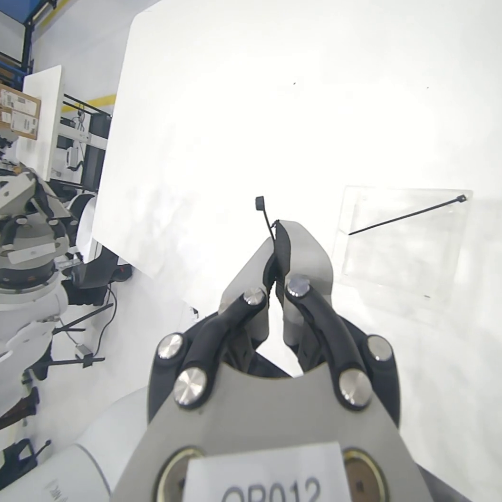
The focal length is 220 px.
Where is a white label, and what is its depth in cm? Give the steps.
Location: (309, 473)
Edge pixels: (187, 472), (344, 472)
Span in the image = 344 − 187 = 157 px
Actual span ≈ 3.2 cm
Distance from the camera = focal length × actual span / span in the image = 220 × 3.2 / 157 = 4.5 cm
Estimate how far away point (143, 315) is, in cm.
168.7
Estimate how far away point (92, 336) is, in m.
2.135
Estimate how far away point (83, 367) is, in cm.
208.1
